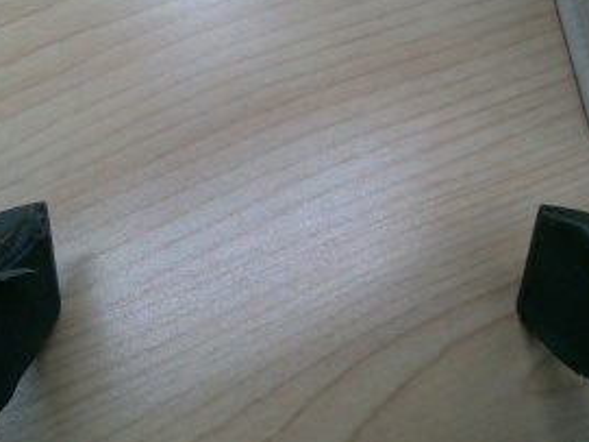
Q1. need distance pixel x=303, y=125 to pixel x=327, y=284
Give it in centimetres. No need to be exact.
A1. 4

Q2. Determine whether pixel x=531, y=255 or pixel x=303, y=125 is closer to the camera.
A2. pixel x=531, y=255

Q3. How far is pixel x=531, y=255 to pixel x=298, y=3 (centimetres)? No need to be exact.
A3. 9

Q4. What depth does the camera see pixel x=470, y=157 at (centimetres)? No need to be exact.
A4. 11

